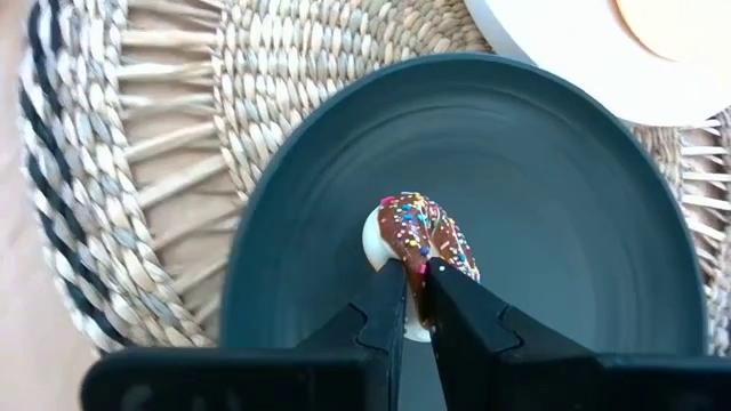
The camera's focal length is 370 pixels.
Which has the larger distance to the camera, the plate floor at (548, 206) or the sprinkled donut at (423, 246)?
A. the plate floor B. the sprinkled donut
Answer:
A
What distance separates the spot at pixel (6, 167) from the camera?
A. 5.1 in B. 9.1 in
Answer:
A
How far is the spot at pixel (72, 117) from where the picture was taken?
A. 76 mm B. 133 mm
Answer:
B
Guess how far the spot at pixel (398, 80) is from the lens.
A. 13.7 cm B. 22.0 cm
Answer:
A
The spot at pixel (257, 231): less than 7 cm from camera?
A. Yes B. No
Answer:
B
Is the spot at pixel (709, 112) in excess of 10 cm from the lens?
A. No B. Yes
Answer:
B
